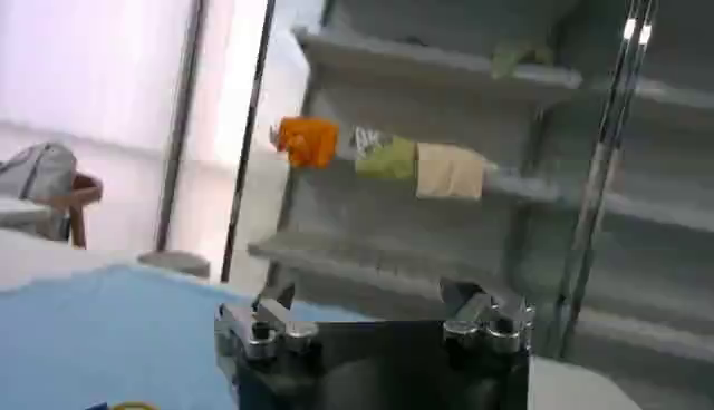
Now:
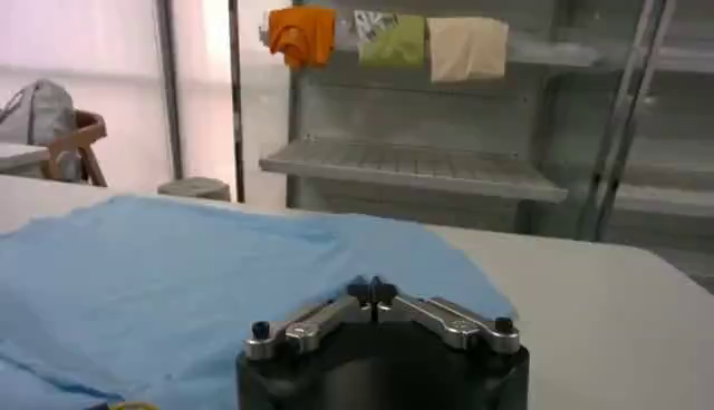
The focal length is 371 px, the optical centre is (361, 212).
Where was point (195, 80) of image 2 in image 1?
[199, 161]
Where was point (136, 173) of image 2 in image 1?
[118, 239]
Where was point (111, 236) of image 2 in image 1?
[109, 299]
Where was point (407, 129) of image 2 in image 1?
[390, 234]
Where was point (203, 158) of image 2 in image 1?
[189, 233]
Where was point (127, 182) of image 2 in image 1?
[111, 246]
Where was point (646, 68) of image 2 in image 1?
[598, 210]
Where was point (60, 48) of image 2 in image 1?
[81, 117]
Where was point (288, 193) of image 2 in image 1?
[268, 279]
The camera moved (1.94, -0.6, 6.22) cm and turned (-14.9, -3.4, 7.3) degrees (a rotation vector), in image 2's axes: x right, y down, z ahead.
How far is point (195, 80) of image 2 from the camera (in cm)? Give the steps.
Same point in image 1: (199, 161)
Lens distortion: small
Corrected for the turn = (199, 161) rotated by (14.9, 3.4, -7.3) degrees = (204, 81)
Parallax in x = 204 − 195 = 9 px, too small to triangulate
Depth ≈ 171.6 cm
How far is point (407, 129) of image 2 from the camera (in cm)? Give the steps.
Same point in image 1: (390, 234)
Lens distortion: small
Corrected for the turn = (390, 234) rotated by (14.9, 3.4, -7.3) degrees = (410, 131)
Parallax in x = 410 − 407 = 3 px, too small to triangulate
Depth ≈ 139.4 cm
